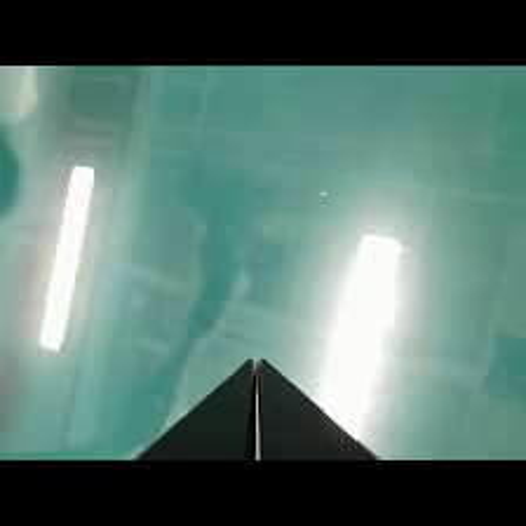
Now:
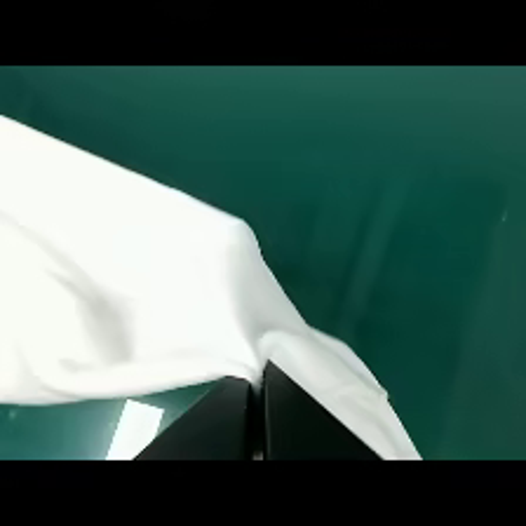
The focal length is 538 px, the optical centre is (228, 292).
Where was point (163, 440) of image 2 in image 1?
on the gripper
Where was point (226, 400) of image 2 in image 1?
on the gripper
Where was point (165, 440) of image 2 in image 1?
on the gripper
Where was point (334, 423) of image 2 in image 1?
on the gripper
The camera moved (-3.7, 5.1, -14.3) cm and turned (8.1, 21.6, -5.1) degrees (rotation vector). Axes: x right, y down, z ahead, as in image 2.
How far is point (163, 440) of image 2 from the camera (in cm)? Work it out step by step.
Same point in image 1: it moves with the camera, so can't triangulate
Depth by eye ≈ 11.0 cm
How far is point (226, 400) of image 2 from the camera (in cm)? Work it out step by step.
Same point in image 1: it moves with the camera, so can't triangulate
Depth by eye ≈ 13.3 cm
